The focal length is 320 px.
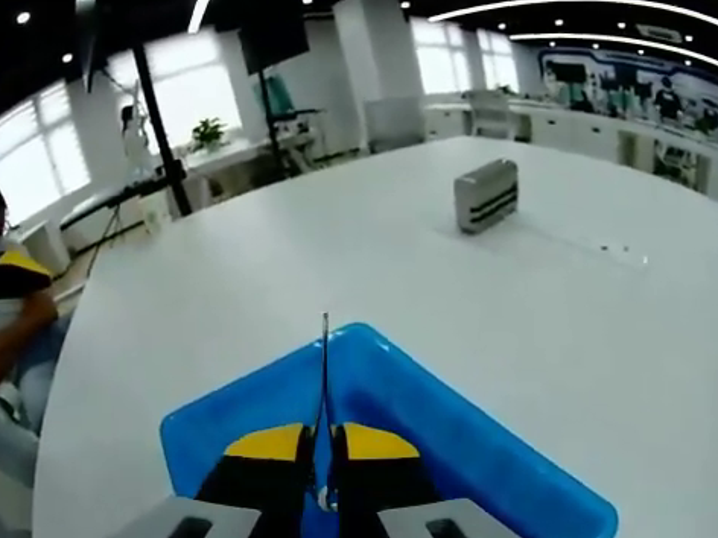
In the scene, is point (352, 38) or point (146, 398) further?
point (352, 38)

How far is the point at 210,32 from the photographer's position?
304.8 centimetres

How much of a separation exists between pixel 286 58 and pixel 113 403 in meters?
1.84

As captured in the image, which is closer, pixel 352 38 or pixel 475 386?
pixel 475 386

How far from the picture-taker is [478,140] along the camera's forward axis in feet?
3.07

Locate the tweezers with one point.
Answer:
(323, 367)

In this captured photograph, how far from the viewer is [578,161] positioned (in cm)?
62.5

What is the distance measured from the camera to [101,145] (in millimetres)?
2834

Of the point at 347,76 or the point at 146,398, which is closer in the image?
the point at 146,398

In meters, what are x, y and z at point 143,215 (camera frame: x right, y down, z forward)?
(-0.436, -0.112, 0.545)

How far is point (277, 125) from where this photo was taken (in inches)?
89.72

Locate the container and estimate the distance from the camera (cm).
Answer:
[467,450], 11.9 cm

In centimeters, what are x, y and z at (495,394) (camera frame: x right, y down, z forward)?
(8.7, 7.7, 17.8)

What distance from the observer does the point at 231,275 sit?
36.1 centimetres

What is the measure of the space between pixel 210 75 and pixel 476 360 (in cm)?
446.9

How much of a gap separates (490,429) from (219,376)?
0.19 metres

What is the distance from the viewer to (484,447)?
11.0 centimetres

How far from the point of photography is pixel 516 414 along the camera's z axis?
162 millimetres

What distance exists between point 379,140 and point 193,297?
2394 millimetres
